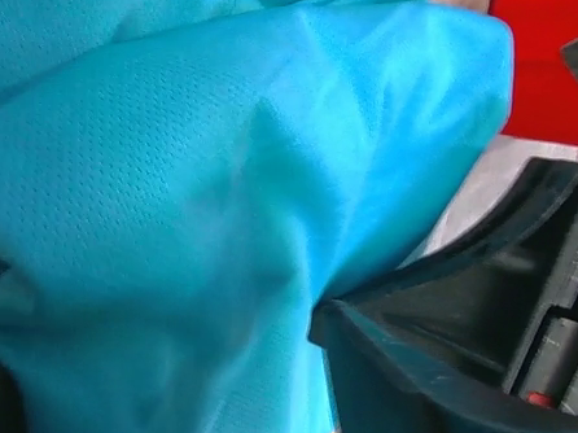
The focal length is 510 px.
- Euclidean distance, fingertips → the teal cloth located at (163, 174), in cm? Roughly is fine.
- 5cm
